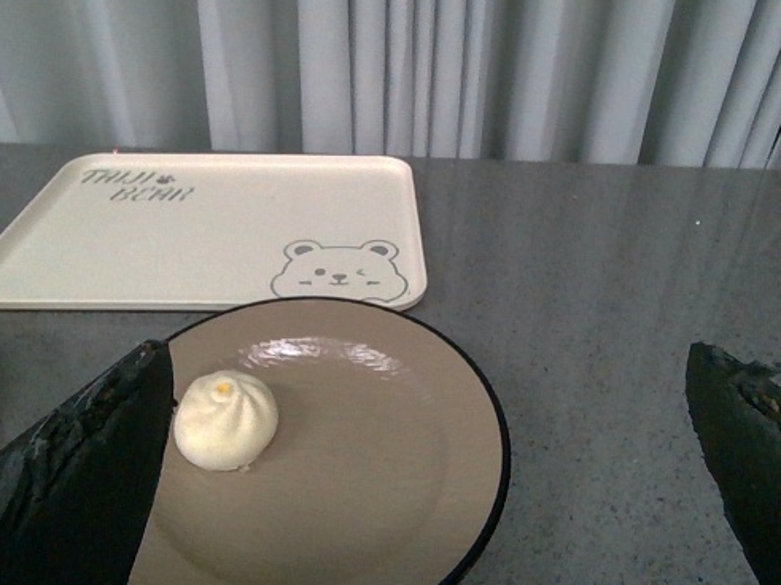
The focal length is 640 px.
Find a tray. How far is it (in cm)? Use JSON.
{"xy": [129, 231], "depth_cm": 59.5}
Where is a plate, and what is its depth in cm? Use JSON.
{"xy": [376, 488], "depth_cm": 33.9}
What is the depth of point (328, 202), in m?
0.644
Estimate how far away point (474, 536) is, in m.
0.285
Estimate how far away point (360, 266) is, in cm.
54.7
